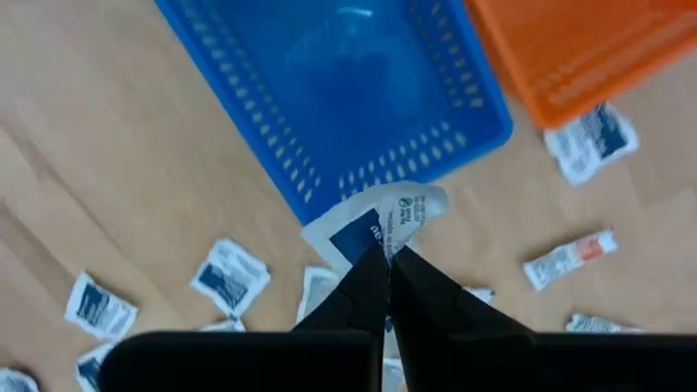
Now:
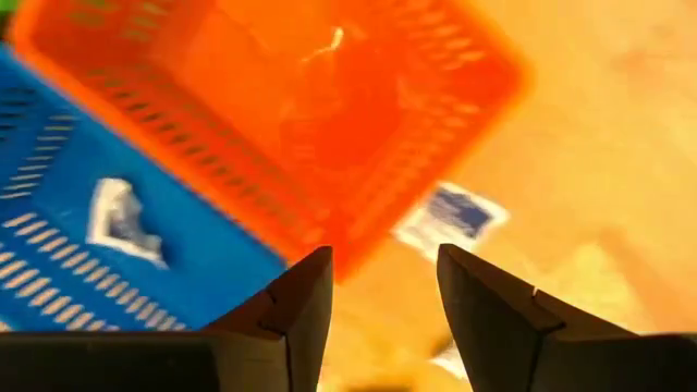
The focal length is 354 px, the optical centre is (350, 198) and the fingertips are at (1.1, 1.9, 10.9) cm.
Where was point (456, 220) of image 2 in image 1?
[598, 139]
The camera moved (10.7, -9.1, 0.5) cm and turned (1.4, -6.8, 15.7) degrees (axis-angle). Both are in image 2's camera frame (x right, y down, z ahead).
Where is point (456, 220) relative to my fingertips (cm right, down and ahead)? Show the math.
In image 1: (598, 139)
Lens distortion: small
With the camera's turn undone = (598, 139) rotated by (-1.4, 6.8, -15.7) degrees = (637, 66)
Parallax in x = 637 - 456 = 181 px
Pixels from centre = 637 - 350 = 287 px
Depth = (focal length * move right - pixels from centre * move ahead) / parallax = (354 * 10.7 - 287 * 0.5) / 181 = (3787.8 - 143.5) / 181 = 3644.3 / 181 = 20.1 cm
Right of the camera = (x - centre x) * depth / focal length = (456 - 350) * 20.1 / 354 = 6.0 cm
Down from the camera = (y - centre y) * depth / focal length = (220 - 198) * 20.1 / 354 = 1.2 cm
Offset = (right, down, depth) - fingertips = (6.0, 1.2, 20.1) - (1.1, 1.9, 10.9) = (4.9, -0.7, 9.2) cm
Between the fingers? no
